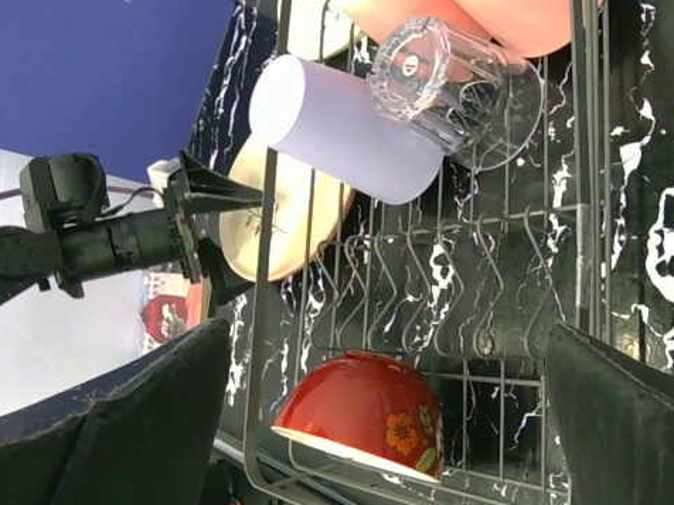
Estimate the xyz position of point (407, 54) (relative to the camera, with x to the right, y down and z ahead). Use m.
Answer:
(0.044, -0.122, 0.341)

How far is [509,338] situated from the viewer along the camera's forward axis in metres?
0.377

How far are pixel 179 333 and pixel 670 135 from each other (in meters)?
0.623

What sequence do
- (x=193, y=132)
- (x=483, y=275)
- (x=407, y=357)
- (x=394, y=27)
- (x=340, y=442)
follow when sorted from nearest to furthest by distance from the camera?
(x=340, y=442)
(x=394, y=27)
(x=483, y=275)
(x=407, y=357)
(x=193, y=132)

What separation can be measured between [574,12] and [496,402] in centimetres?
25.0

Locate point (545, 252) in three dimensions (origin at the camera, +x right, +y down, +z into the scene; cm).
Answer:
(14.2, 0.0, 36.5)

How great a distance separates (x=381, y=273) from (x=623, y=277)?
21.2cm

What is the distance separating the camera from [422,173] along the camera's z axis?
1.365 ft

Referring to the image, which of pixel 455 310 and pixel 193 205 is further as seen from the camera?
pixel 193 205

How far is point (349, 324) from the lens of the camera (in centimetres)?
50.8

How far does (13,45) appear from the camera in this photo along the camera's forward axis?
2.211 ft

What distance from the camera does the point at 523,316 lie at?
371 mm

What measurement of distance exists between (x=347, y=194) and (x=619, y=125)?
243 millimetres

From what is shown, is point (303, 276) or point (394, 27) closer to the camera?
point (394, 27)

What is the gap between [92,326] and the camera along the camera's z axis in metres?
0.819

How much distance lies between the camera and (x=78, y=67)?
2.357ft

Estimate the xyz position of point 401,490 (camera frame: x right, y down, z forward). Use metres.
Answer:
(0.051, 0.188, 0.431)

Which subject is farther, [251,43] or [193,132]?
[193,132]

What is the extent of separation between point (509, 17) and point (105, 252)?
39.8 cm

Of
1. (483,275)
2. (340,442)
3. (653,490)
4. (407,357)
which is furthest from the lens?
(407,357)

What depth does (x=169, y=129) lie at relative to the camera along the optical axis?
31.97 inches

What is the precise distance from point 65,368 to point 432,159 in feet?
2.081

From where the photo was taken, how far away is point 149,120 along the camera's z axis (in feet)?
2.600
